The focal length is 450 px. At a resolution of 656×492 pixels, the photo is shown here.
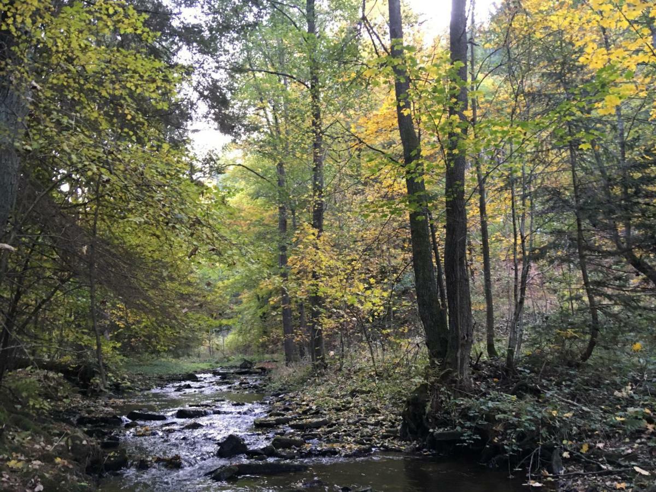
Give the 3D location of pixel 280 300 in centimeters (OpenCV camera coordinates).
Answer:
(-236, 269, 2198)

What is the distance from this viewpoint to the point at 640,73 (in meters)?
10.9

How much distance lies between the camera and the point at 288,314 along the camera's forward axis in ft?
67.2

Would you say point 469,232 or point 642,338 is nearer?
point 642,338

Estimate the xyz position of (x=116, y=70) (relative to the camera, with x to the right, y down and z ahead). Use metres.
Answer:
(-3.10, -2.57, 6.51)

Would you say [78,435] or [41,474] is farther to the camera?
[78,435]

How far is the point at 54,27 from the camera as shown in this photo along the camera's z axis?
5.68 metres

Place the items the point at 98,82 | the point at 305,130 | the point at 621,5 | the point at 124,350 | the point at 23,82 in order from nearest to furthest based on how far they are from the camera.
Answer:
the point at 23,82 < the point at 98,82 < the point at 621,5 < the point at 305,130 < the point at 124,350

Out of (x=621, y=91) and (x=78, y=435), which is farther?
(x=78, y=435)

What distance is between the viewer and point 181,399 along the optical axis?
50.5 feet

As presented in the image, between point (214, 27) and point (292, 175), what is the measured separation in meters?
7.57

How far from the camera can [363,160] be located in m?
10.6

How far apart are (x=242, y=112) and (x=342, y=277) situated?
5.34 meters

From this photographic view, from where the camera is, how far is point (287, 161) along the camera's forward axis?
1608cm

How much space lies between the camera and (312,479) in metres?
6.70

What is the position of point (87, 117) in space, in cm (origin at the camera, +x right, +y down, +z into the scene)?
(-368, -196, 680)

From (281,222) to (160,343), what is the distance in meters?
9.63

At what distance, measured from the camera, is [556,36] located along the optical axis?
1038 centimetres

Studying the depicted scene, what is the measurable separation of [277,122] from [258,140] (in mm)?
2498

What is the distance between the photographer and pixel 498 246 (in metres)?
18.1

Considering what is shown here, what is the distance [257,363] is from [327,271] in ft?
53.4

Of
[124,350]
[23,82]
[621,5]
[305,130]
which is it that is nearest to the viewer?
[23,82]

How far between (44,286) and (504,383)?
8.38m
